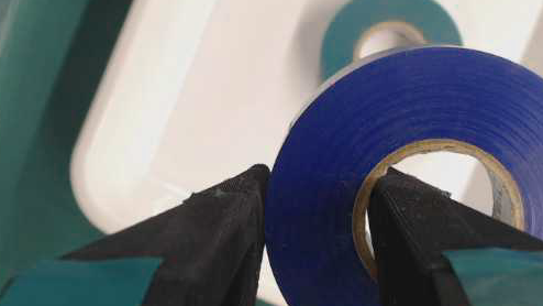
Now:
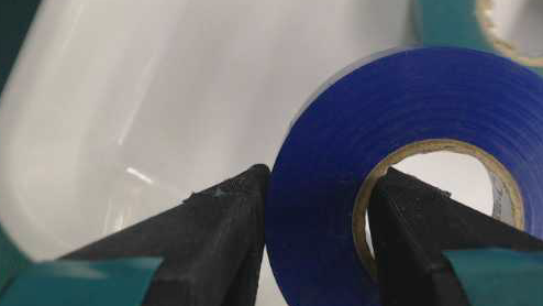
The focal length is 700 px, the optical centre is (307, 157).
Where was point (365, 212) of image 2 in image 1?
moved
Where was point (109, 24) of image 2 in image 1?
[138, 89]
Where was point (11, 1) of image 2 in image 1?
[76, 81]
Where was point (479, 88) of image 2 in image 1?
moved
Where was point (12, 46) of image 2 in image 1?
[77, 108]
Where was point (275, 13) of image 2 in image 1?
[237, 78]
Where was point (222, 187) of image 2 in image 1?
on the gripper
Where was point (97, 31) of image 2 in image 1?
[131, 93]
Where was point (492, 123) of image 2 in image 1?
moved
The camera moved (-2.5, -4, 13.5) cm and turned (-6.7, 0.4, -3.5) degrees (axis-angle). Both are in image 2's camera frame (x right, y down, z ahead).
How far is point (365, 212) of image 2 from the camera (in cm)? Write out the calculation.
Match in image 1: it moved, so can't triangulate
Depth ≈ 13.9 cm
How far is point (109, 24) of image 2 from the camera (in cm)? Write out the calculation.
Match in image 1: (138, 89)
Lens distortion: small
Corrected for the turn = (138, 89) rotated by (6.7, -0.4, 3.5) degrees = (137, -6)
Parallax in y = -6 - 24 = -30 px
Pixels from centre = -6 - 157 = -163 px
Depth = (focal length · move down - pixels from centre · move ahead) / parallax = (700 · (-4) - (-163) · 13.5) / (-30) = (-2800 - (-2200.5)) / (-30) = -599.5 / (-30) = 20.0 cm
